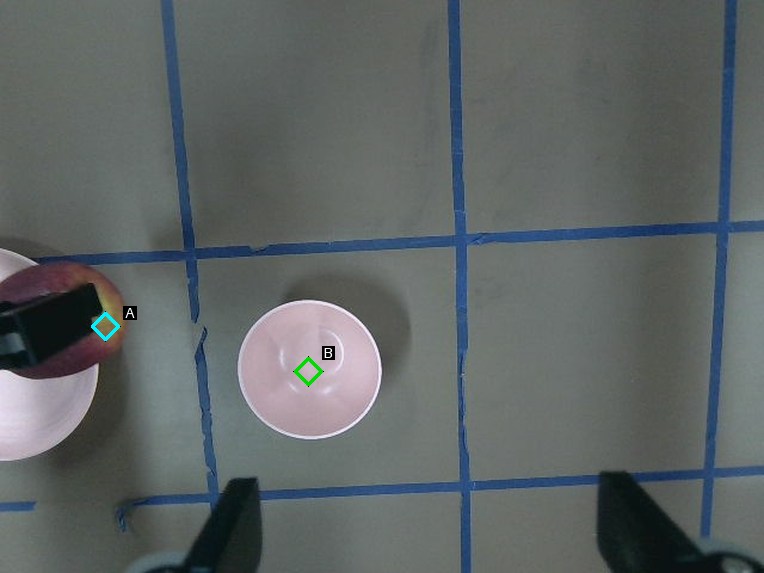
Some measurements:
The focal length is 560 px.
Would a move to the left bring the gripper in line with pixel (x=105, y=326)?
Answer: Yes.
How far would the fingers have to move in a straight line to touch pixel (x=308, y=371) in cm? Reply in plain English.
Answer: Looks like 36.2 cm.
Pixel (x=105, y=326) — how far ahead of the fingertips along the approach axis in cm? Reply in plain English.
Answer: About 27.3 cm, forward only.
